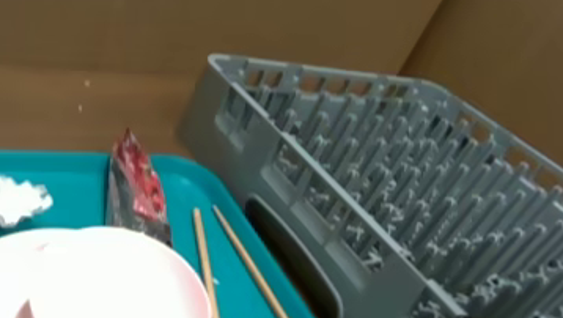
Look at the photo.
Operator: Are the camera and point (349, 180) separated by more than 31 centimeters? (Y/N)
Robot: Y
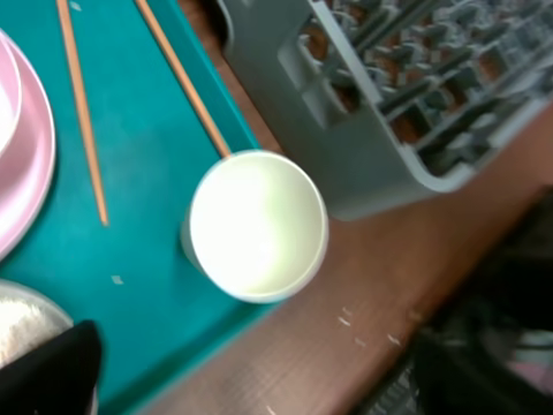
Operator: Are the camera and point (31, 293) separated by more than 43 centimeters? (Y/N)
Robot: N
